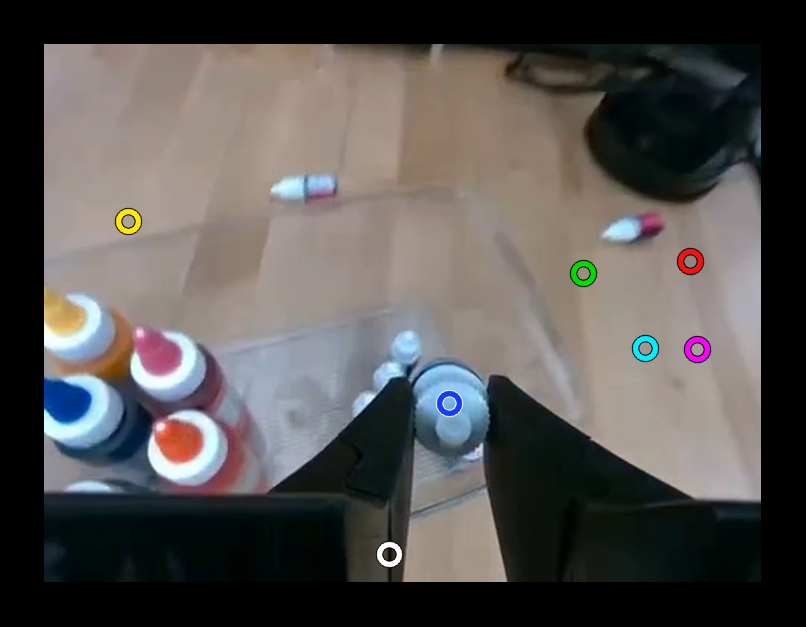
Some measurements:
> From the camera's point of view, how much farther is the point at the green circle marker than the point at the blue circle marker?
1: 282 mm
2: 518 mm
1
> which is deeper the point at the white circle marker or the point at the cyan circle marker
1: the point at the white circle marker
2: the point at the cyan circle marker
2
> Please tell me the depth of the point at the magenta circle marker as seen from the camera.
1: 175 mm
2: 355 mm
2
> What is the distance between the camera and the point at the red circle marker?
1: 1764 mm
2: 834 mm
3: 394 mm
3
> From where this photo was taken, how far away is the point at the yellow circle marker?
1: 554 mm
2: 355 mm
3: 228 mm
2
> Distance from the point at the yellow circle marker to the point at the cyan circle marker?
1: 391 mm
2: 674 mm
1
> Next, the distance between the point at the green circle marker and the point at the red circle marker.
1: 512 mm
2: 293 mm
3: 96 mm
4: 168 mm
3
